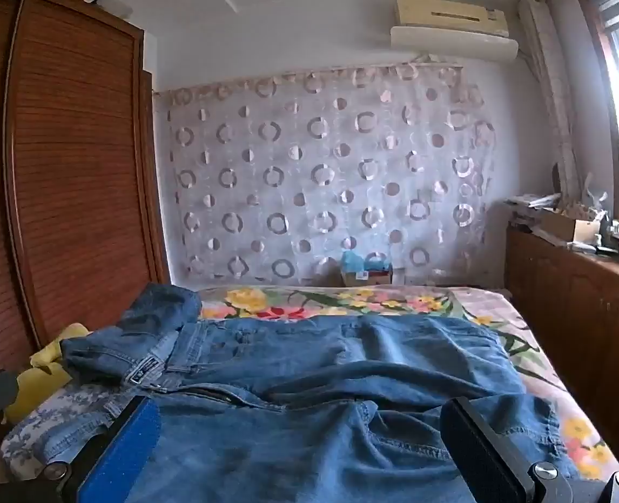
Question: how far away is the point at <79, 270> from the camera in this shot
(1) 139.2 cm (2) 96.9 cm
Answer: (2) 96.9 cm

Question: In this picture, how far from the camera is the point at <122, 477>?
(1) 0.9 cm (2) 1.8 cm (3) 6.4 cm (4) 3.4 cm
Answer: (3) 6.4 cm

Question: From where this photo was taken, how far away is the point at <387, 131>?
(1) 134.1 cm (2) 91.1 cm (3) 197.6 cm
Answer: (3) 197.6 cm

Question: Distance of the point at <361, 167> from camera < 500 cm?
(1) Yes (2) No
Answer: (1) Yes

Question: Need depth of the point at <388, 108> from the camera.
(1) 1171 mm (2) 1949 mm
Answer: (2) 1949 mm

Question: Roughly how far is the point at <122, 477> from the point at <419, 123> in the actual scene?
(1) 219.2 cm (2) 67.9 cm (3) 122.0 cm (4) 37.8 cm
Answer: (1) 219.2 cm

